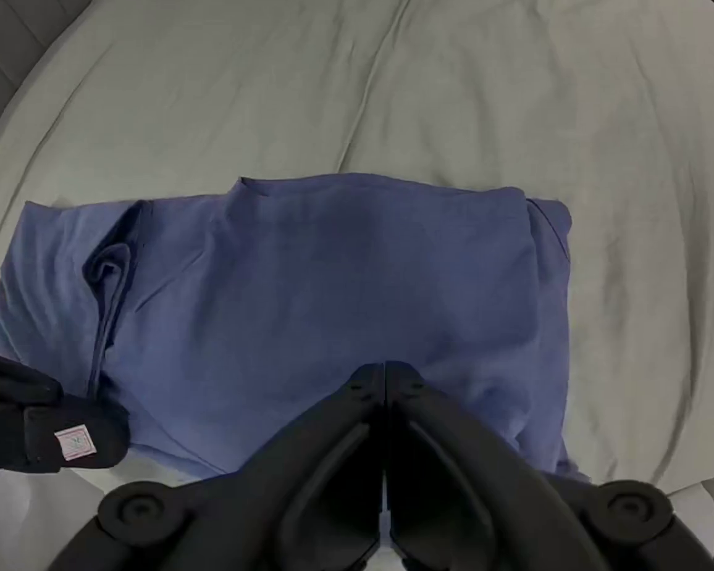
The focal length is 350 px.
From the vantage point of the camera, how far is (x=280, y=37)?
26.9 centimetres

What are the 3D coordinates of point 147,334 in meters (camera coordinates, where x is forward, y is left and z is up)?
(0.198, 0.132, -0.036)

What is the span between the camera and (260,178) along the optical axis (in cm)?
21.9

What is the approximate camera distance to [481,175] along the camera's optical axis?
188 mm

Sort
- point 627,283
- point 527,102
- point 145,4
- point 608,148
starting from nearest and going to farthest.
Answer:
point 627,283 → point 608,148 → point 527,102 → point 145,4

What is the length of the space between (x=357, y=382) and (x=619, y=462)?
145 millimetres

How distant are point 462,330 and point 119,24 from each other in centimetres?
73.9

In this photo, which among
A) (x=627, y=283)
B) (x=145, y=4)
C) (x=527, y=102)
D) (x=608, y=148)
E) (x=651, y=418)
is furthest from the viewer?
(x=145, y=4)

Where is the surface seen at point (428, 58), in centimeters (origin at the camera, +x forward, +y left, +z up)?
(22.3, -5.4, 17.0)

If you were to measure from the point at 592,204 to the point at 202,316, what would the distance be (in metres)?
0.233

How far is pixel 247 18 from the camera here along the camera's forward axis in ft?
0.981

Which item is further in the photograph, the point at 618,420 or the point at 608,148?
the point at 608,148

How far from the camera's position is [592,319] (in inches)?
6.06

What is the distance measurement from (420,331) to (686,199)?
194 mm

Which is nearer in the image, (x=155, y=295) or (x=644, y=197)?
(x=644, y=197)

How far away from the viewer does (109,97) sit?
12.61 inches

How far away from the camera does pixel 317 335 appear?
0.544 ft

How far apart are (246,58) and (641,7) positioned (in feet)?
1.385

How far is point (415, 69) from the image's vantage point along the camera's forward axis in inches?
8.72

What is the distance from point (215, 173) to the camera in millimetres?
232

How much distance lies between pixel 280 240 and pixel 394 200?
0.065 meters

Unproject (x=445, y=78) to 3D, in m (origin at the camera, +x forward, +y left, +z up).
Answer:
(0.214, -0.063, 0.146)

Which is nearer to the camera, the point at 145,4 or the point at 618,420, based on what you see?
the point at 618,420
